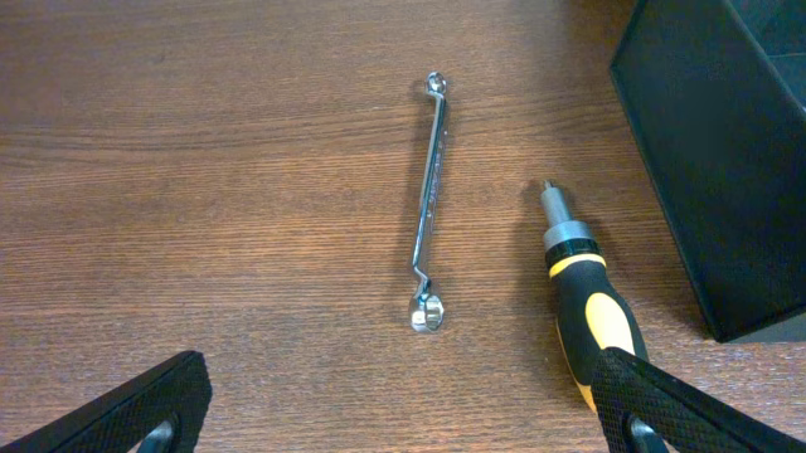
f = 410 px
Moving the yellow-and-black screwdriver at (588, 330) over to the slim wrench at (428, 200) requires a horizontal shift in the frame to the left.
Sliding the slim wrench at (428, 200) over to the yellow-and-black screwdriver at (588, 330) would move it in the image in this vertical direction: down.
